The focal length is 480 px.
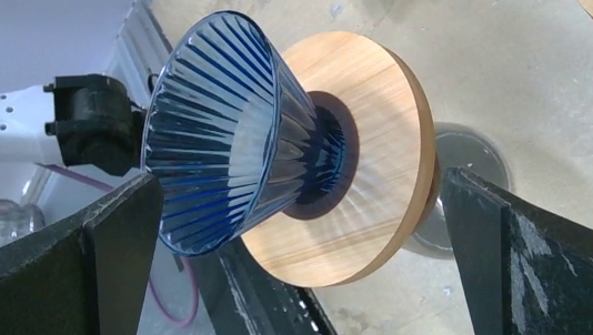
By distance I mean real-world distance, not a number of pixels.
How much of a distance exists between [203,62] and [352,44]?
0.219 ft

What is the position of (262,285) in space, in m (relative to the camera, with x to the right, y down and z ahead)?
(-0.031, 0.106, 0.440)

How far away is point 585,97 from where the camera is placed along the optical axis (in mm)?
273

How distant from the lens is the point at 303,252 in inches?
8.70

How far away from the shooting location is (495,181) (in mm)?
304

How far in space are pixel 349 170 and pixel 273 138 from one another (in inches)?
2.35

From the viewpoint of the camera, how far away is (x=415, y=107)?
0.617 ft

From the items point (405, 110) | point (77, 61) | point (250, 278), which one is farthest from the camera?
point (77, 61)

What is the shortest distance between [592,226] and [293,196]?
0.578 feet

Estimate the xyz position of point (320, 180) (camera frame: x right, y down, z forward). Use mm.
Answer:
(10, 5, 212)

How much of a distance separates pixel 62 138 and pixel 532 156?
385 mm

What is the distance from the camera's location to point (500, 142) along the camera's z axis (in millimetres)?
306

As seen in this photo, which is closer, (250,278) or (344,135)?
(344,135)

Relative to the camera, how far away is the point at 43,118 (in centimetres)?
43.6

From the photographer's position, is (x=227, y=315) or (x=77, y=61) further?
(x=77, y=61)

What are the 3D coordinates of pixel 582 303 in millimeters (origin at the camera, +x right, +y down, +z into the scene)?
(44, 21, 74)

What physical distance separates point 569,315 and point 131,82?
0.677 metres

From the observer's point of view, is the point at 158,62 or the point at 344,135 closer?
the point at 344,135

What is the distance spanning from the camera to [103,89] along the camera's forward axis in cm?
46.5

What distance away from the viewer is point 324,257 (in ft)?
0.695

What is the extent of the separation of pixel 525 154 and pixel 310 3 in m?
0.249

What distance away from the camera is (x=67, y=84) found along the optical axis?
1.489 feet

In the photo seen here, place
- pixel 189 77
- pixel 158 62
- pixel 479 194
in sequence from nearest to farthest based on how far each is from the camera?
pixel 479 194, pixel 189 77, pixel 158 62
